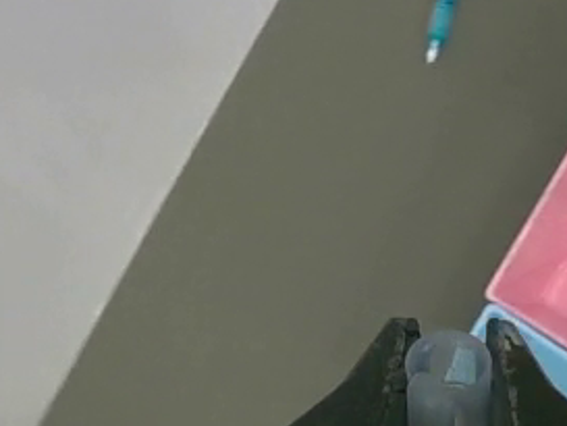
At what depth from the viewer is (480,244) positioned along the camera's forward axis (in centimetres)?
36.4

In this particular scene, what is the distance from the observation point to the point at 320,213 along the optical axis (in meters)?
0.412

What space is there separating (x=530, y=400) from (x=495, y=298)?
0.624ft

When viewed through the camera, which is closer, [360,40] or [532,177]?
[532,177]

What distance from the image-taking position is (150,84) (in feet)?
1.383

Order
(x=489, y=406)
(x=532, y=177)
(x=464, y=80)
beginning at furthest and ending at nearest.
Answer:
(x=464, y=80), (x=532, y=177), (x=489, y=406)

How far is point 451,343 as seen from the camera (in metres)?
0.124

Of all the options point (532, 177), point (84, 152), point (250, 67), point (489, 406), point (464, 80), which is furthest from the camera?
point (250, 67)

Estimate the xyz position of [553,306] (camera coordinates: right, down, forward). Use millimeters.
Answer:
(116, 40, 335)

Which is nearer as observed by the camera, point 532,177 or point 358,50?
point 532,177

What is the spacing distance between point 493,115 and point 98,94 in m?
0.184

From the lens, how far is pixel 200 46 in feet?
1.416

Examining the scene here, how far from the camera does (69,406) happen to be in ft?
1.547

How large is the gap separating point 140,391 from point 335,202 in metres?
0.147

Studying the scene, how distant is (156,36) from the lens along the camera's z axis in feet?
1.342

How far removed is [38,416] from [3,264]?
11.1 centimetres

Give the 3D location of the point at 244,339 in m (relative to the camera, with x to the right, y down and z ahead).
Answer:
(-0.019, 0.064, 0.422)

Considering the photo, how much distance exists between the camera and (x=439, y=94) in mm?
390

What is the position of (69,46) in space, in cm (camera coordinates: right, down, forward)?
(-9.1, -7.2, 37.9)

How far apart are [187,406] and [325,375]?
0.081 m

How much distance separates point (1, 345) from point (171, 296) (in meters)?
0.084

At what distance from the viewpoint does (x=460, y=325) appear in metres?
0.362
